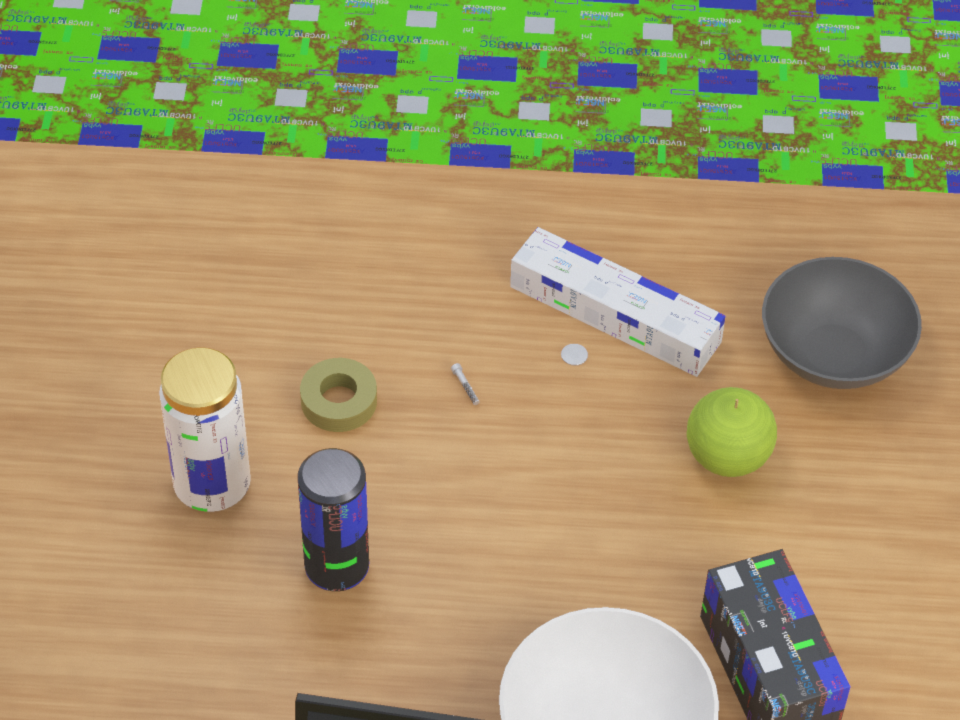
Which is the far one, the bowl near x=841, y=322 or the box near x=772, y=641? the bowl
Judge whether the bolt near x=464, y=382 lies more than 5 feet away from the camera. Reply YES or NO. YES
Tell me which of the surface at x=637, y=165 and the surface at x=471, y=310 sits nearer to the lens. the surface at x=471, y=310
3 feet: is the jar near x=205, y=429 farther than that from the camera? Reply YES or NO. YES
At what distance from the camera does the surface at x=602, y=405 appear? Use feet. 6.8 feet
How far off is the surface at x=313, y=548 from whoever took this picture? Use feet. 6.2 feet
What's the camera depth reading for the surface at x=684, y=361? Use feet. 6.8 feet
